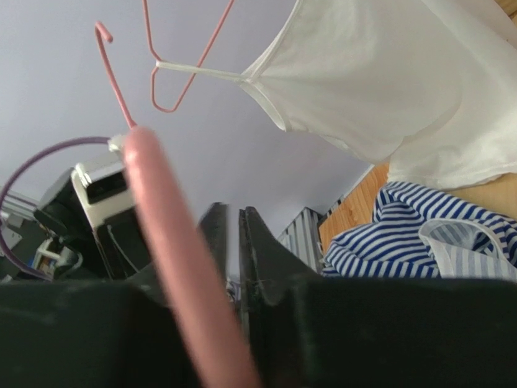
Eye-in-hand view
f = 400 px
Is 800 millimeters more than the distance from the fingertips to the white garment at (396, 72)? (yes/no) Yes.
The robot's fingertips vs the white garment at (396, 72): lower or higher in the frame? Lower.
